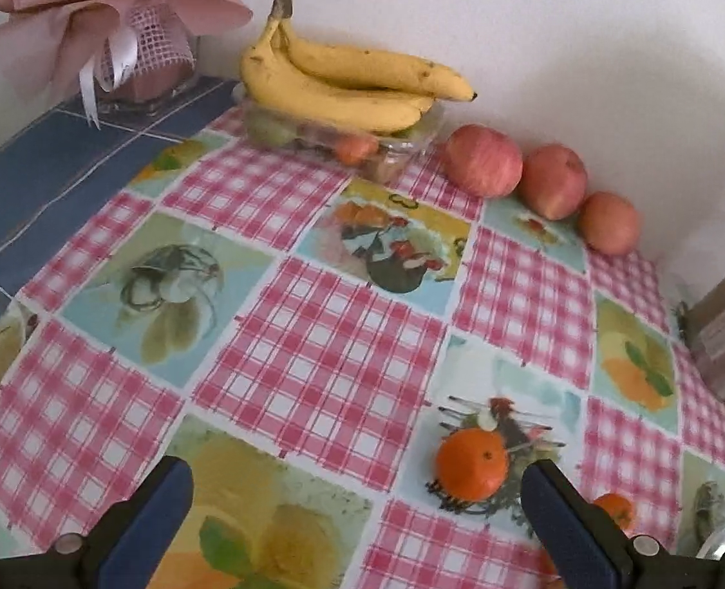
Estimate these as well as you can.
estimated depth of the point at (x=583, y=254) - 37 centimeters
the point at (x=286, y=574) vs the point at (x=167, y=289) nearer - the point at (x=286, y=574)
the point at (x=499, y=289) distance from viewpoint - 30 centimeters
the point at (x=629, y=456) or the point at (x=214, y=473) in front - the point at (x=214, y=473)
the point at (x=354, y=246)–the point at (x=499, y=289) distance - 12 centimeters
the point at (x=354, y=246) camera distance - 29 centimeters
